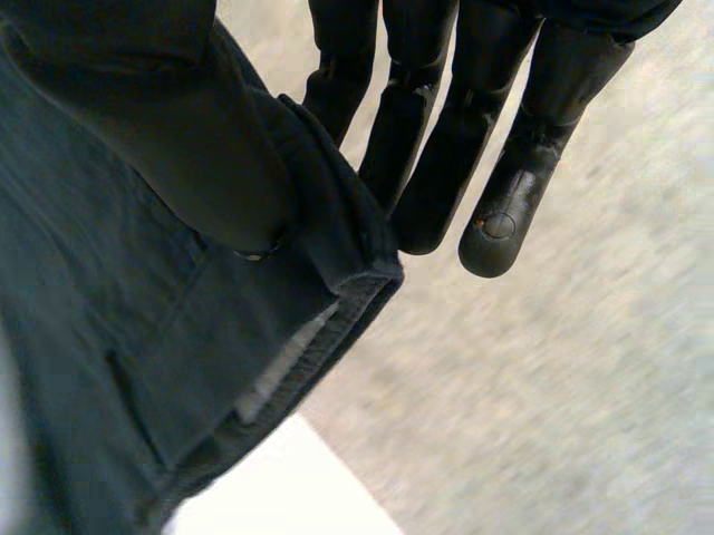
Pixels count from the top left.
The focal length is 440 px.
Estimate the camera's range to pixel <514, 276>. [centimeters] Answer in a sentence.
Pixel <514, 276> sits 66.3 cm from the camera.
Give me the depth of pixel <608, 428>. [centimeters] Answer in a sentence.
In camera coordinates, pixel <608, 428> has a depth of 64.8 cm.
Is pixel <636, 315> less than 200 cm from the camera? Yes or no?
yes
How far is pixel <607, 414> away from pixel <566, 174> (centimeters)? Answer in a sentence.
Pixel <566, 174> lies at a distance from pixel <607, 414> of about 36.1 cm.
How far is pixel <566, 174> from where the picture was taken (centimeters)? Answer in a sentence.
Looking through the camera, pixel <566, 174> is about 64.4 cm away.
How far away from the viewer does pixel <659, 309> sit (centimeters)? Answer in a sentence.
Relative to the camera, pixel <659, 309> sits at a depth of 62.8 cm.
